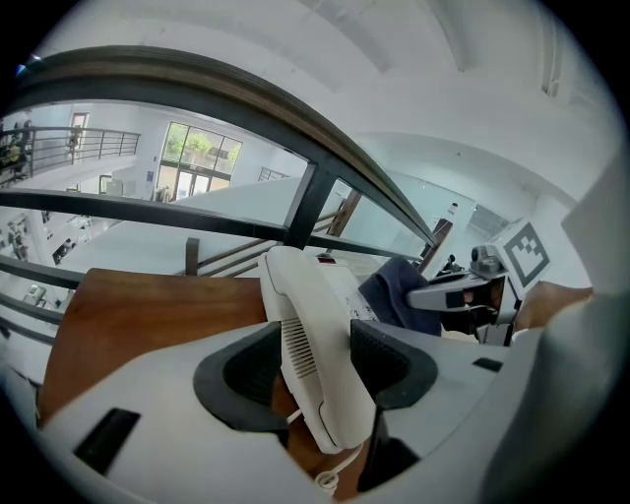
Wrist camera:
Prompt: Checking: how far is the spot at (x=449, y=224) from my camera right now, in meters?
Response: ~1.375 meters

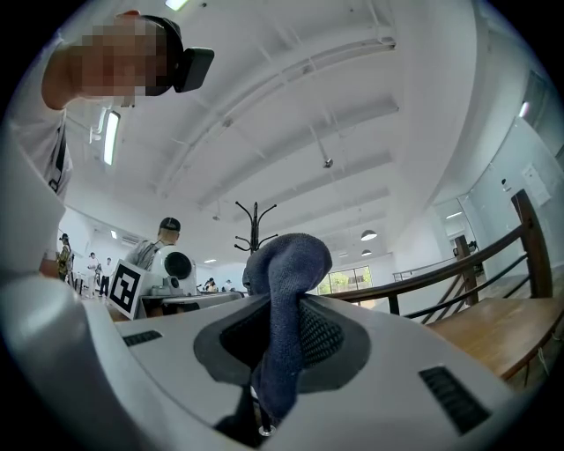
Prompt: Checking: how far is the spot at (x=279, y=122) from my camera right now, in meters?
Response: ~2.546 meters

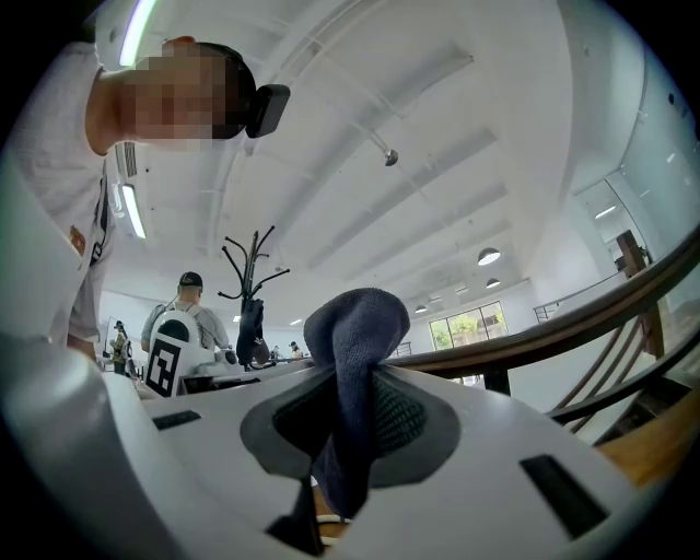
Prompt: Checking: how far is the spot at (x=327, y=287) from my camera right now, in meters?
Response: ~7.126 meters

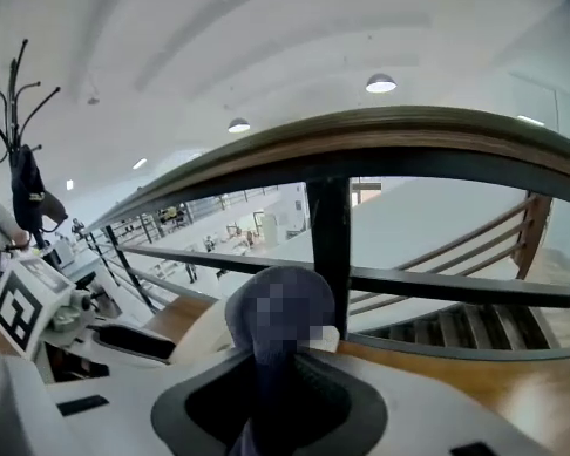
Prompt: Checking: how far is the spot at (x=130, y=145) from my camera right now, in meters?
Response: ~5.135 meters

